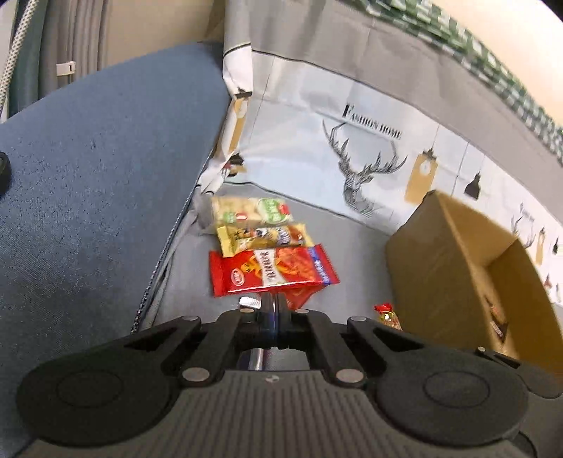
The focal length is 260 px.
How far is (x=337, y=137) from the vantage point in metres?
0.48

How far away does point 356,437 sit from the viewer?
40 mm

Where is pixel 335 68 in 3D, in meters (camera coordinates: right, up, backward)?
(0.115, 0.315, -0.412)

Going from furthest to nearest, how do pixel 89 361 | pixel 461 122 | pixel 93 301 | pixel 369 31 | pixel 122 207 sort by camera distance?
pixel 461 122, pixel 369 31, pixel 122 207, pixel 93 301, pixel 89 361

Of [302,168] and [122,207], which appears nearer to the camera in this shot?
[122,207]

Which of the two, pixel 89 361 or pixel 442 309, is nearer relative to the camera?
pixel 89 361

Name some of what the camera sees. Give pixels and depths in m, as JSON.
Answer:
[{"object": "cardboard box", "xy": [433, 254], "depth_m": 0.279}, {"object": "small red packet", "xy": [299, 294], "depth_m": 0.280}, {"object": "deer-print cloth wall", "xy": [352, 148], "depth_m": 0.488}, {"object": "blue cushion", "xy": [99, 169], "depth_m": 0.130}]

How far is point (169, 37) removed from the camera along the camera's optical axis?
1.705ft

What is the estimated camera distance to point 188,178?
271 mm

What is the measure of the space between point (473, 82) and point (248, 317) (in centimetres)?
67.0

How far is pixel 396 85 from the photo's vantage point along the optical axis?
420mm

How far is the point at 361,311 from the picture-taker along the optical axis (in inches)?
11.94

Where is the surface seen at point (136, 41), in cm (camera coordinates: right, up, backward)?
(-39.8, 55.6, -51.7)

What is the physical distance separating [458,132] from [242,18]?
1.657ft

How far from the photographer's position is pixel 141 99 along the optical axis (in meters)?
0.19

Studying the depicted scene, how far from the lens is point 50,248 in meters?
0.09

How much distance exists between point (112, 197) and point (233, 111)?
0.887 ft

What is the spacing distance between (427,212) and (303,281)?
7.71 inches
